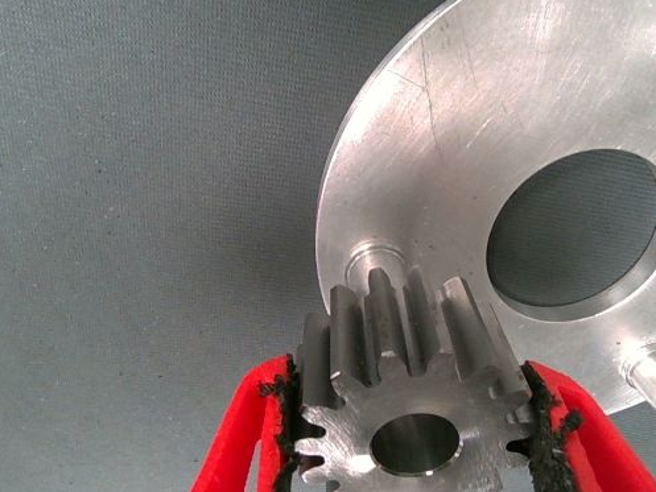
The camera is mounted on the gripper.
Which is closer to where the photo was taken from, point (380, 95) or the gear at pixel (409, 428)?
gear at pixel (409, 428)
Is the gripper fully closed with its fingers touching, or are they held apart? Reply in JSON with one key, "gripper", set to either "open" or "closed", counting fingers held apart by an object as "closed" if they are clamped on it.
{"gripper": "closed"}
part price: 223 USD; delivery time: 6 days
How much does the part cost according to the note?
The part costs 223 USD.
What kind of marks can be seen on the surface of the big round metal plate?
The plate's shiny surface has fine scratches and scuffs on it.
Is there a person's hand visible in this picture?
No, there isn't.
